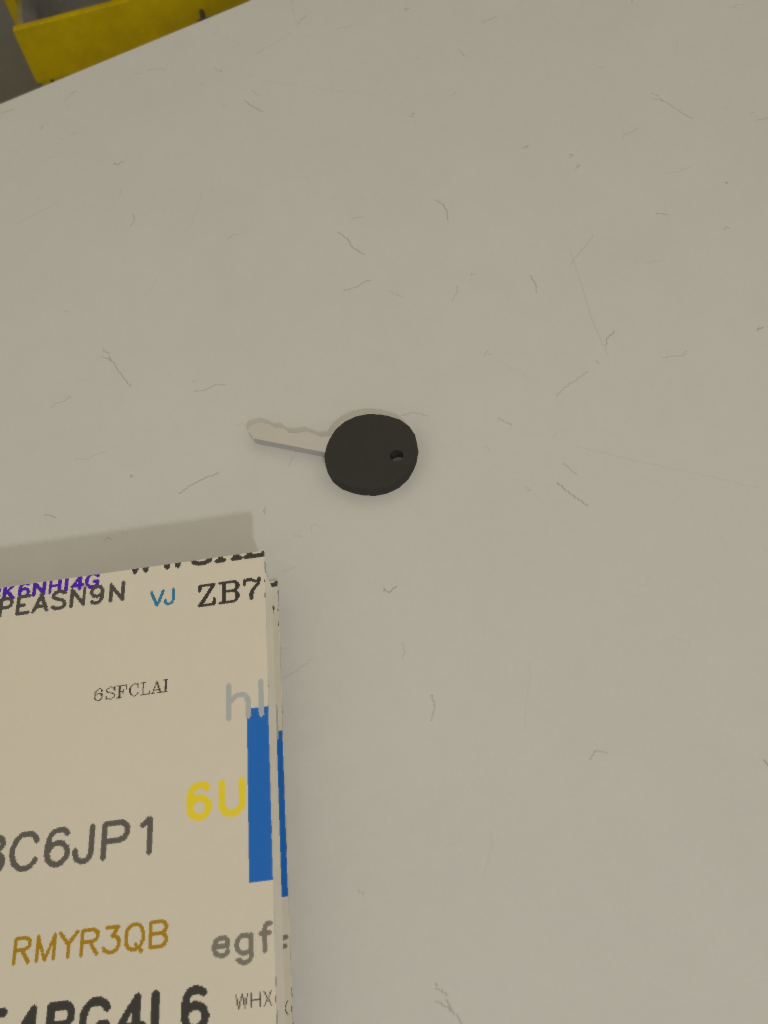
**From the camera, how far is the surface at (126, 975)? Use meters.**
0.207 metres

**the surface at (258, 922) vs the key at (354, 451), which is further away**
the key at (354, 451)

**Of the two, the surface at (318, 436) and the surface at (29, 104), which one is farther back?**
the surface at (29, 104)

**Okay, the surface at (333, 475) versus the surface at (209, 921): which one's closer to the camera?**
the surface at (209, 921)

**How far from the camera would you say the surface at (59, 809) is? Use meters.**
0.229 metres

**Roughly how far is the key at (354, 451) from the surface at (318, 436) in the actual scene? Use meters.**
0.013 metres

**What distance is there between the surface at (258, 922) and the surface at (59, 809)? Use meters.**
0.055 metres

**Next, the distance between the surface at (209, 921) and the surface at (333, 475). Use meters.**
0.126 metres

